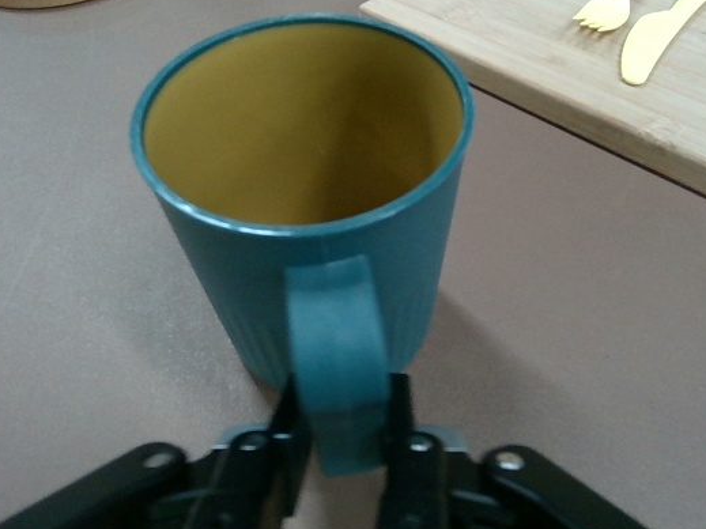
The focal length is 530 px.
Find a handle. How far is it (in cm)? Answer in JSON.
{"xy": [335, 317], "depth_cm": 10.7}
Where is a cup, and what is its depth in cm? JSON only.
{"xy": [298, 143], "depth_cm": 17.4}
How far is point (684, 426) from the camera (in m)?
0.172
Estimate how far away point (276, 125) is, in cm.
16.7
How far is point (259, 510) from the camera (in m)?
0.095
